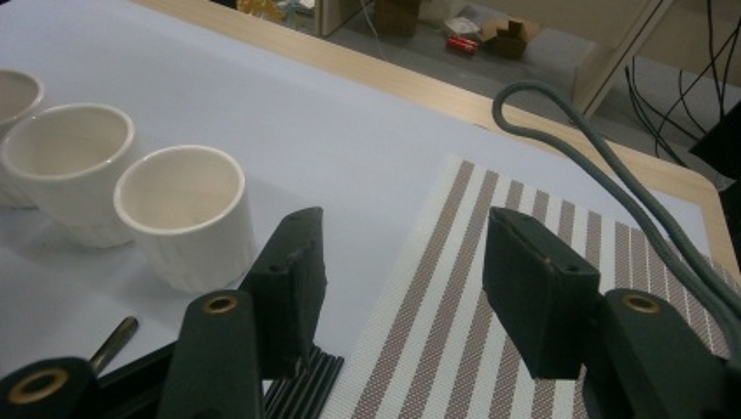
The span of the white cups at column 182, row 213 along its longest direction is 3.3 inches.
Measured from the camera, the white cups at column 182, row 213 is 9.4 inches away.
